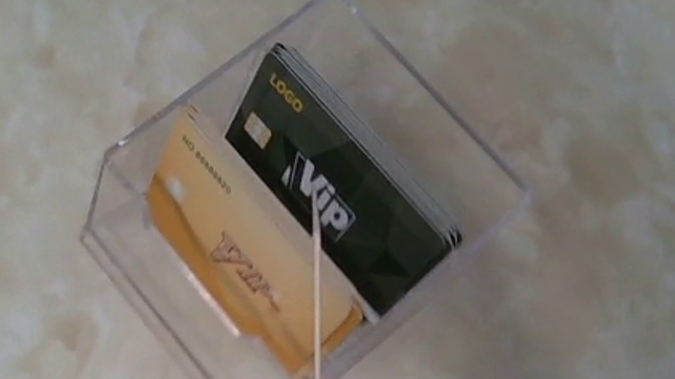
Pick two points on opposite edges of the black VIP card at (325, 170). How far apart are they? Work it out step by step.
Actual size ≈ 8.8 cm
Endpoints: (250, 84), (422, 279)
Apparent size = √((422 − 250)² + (279 − 84)²) = 260 px
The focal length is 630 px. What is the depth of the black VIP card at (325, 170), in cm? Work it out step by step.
Distance = focal length × actual size ÷ apparent size = 630 × 8.8 ÷ 260 = 21.3 cm
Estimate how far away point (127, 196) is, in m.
0.251
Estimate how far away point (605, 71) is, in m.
0.313
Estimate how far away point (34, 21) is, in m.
0.270
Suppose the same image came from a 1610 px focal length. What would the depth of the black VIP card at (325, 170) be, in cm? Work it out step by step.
Distance = focal length × actual size ÷ apparent size = 1610 × 8.8 ÷ 260 = 54.5 cm
